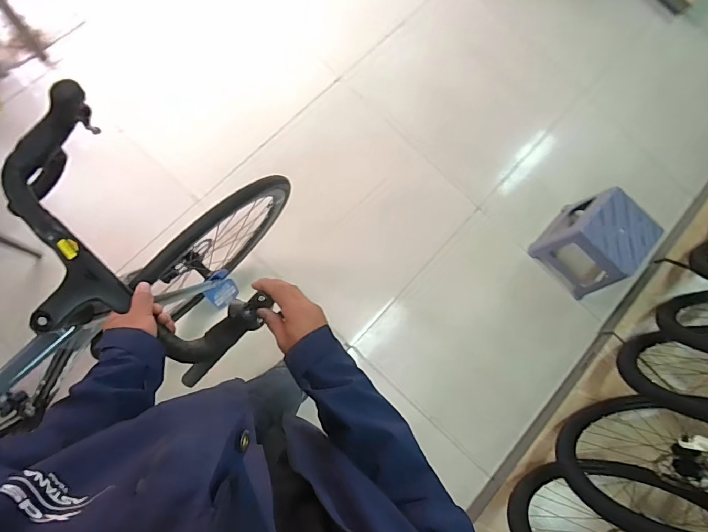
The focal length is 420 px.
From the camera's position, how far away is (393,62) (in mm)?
1805

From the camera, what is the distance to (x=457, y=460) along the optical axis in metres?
1.349

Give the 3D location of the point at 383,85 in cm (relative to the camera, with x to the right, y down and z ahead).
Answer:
(12.0, -72.8, 178.5)

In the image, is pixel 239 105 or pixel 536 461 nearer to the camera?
pixel 536 461

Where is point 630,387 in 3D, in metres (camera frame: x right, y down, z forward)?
(0.901, 0.402, 1.353)

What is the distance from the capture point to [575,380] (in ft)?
4.925

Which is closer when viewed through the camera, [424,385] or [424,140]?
[424,385]

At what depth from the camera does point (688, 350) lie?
4.523 feet

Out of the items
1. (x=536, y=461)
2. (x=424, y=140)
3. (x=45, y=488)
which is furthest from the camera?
(x=424, y=140)

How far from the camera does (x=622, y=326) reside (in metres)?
1.552

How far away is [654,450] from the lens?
1.181m

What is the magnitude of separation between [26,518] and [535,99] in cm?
207.4

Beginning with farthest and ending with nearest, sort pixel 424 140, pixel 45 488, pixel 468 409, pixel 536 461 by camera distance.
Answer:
pixel 424 140
pixel 468 409
pixel 536 461
pixel 45 488

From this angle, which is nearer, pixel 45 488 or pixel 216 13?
pixel 45 488

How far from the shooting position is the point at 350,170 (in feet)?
5.622

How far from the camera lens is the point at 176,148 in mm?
1549

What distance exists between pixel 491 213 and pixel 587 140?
0.537 meters

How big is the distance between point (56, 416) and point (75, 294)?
0.216 m

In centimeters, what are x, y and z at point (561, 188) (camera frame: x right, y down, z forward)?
(85.5, -31.2, 178.2)

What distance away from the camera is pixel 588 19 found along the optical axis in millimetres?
1935

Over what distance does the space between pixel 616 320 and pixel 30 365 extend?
1770 millimetres

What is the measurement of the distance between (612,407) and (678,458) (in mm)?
258

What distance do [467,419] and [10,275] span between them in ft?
5.487
